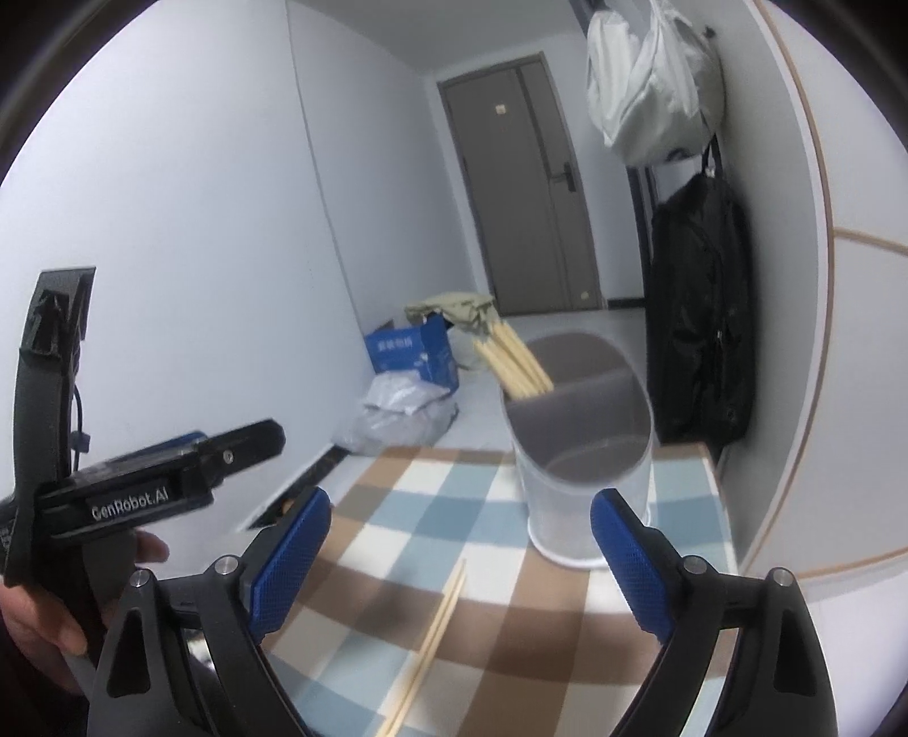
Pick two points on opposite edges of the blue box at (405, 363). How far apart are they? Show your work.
Real size ≈ 35.2 cm
Edge pixels: (376, 372), (451, 351)
Size in pixels = √((451 − 376)² + (372 − 351)²) = 78 px
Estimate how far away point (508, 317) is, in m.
2.678
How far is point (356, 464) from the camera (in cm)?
128.2
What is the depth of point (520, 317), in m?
2.596
